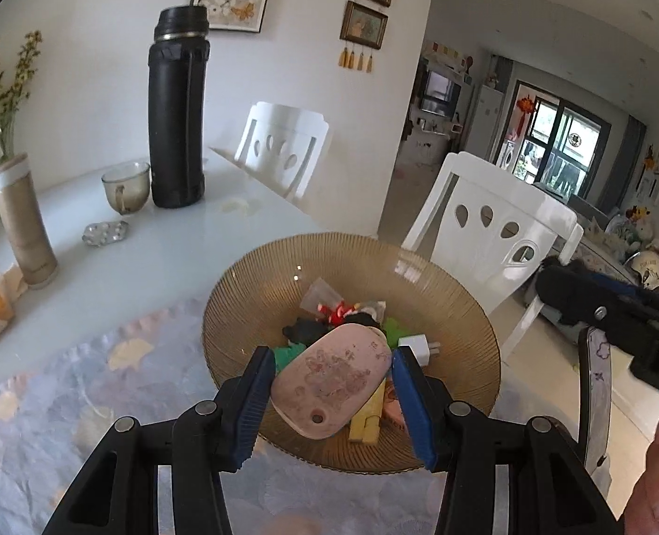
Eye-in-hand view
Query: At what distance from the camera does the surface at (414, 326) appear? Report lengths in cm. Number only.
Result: 29.8
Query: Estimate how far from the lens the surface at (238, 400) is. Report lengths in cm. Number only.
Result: 8.1
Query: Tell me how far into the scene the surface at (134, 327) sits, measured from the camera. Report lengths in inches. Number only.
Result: 10.1
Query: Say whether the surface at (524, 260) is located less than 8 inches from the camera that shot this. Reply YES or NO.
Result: NO.
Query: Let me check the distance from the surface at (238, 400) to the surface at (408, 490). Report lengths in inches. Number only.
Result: 7.4
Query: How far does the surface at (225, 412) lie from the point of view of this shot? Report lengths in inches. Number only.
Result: 2.9
